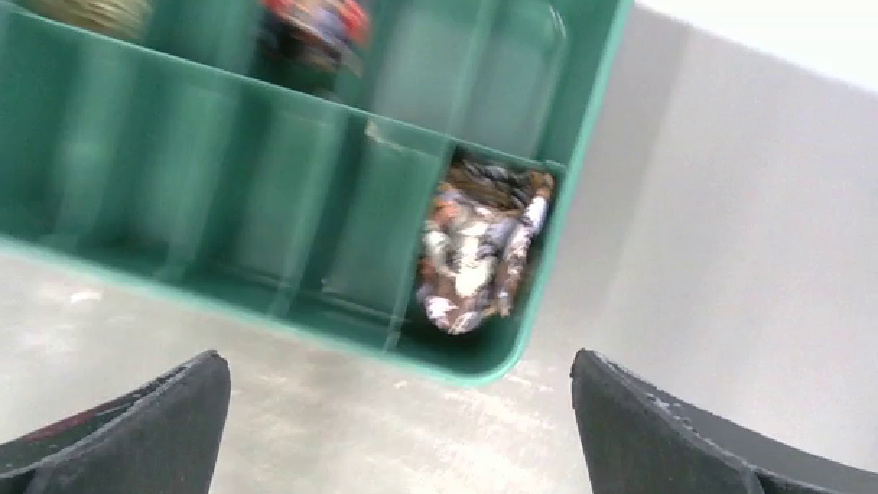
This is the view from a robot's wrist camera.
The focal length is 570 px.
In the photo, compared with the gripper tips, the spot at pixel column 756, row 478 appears lower.
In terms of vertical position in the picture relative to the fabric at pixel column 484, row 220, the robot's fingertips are further down.
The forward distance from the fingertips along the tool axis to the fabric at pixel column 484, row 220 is 4.6 inches.
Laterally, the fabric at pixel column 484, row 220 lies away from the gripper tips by 1.4 inches to the right.
